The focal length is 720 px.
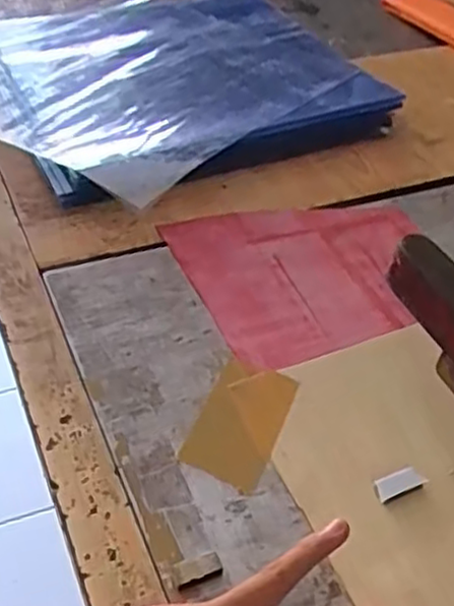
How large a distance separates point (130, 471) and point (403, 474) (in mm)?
151

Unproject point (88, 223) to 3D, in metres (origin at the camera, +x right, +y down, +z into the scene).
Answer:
(-0.103, -0.060, 0.544)

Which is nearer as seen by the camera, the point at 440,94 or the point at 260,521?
the point at 260,521

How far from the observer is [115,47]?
738 mm

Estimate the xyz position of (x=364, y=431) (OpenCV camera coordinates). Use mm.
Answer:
(80, 75, 412)

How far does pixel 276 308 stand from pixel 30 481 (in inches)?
38.83

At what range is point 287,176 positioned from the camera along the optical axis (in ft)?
2.055

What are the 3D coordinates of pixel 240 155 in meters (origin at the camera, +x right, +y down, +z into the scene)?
(0.011, -0.120, 0.587)

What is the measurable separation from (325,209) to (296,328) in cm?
13.9

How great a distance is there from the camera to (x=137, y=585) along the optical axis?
349 mm

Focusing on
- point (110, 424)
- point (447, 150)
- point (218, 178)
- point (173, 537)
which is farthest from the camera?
point (447, 150)

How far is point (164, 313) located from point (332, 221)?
168 mm

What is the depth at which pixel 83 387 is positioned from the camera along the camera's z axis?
432 mm

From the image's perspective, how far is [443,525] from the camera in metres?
0.376

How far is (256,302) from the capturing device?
1.585 feet

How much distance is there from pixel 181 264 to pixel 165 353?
8.5 cm

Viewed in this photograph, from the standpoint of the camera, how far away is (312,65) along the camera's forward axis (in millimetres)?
728

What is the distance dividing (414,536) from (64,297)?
0.871 ft

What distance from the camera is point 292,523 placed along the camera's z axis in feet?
1.226

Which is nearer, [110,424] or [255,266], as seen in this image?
[110,424]

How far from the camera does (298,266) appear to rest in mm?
528

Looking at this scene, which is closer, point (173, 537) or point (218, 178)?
point (173, 537)

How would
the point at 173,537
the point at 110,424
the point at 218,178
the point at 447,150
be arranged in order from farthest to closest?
1. the point at 447,150
2. the point at 218,178
3. the point at 110,424
4. the point at 173,537
